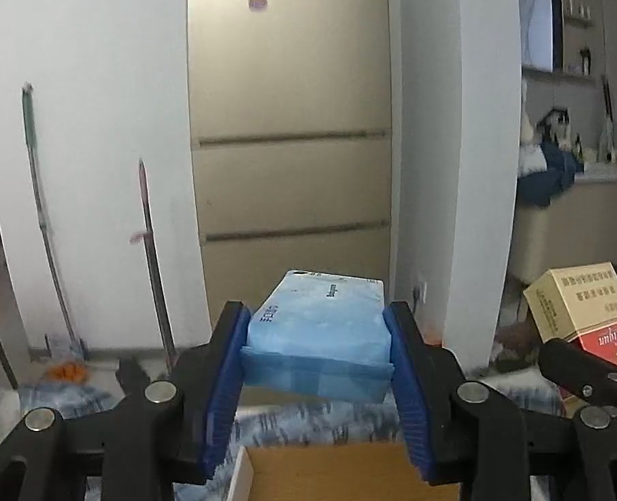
> Out of the open cardboard box near x=351, y=486 and point x=458, y=143, which is closer in? Write "N/A" for anything that's not in the picture.
the open cardboard box near x=351, y=486
> Judging by depth only, is point x=66, y=412 nearer to the viewer than point x=239, y=62? Reply YES or NO.
YES
> What's the depth to the fridge near x=288, y=86, in centimeters? Write "N/A" for anything that's not in the picture.
96.9 centimeters
> Give the pixel coordinates of the soft blue tissue pack. Write "N/A" for anything that's not in the picture.
x=320, y=336
> Give me the depth of point x=179, y=117. Report lengths in centimeters.
140.8 centimeters
